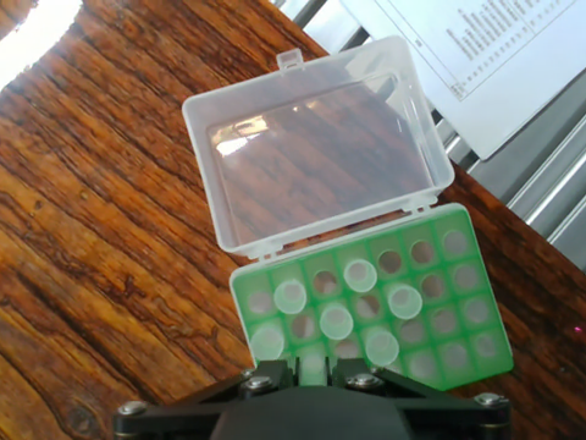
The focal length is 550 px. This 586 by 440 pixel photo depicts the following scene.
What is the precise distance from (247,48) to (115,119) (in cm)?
10.9

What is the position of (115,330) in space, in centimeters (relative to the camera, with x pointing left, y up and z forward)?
(12.9, -8.1, 41.3)

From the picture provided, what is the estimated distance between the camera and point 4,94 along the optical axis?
0.411m

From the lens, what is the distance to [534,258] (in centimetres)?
40.2

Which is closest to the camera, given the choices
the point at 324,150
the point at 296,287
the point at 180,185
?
the point at 296,287

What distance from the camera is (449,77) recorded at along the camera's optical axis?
0.398 metres

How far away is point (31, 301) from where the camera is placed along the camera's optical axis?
0.415m

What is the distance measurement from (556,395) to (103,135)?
385mm

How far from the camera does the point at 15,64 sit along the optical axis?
1.345 ft

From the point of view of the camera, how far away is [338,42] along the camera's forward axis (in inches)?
15.82

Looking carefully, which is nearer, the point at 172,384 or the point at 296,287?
the point at 296,287

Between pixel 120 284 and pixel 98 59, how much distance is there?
0.537ft

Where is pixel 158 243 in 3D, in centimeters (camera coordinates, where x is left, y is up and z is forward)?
(9.9, -1.7, 41.1)

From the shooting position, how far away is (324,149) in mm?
383

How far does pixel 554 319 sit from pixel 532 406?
0.067 meters

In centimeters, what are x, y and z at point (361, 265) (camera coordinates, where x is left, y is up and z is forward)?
(-3.3, -2.2, 26.6)

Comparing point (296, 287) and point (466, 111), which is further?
point (466, 111)

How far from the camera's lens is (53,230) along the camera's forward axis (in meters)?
0.413

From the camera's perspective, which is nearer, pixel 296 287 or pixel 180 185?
pixel 296 287

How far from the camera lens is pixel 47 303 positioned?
414 millimetres

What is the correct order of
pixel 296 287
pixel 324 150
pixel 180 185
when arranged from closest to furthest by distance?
pixel 296 287
pixel 324 150
pixel 180 185

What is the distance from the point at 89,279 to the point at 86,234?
0.108 ft

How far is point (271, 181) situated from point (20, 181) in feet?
0.608
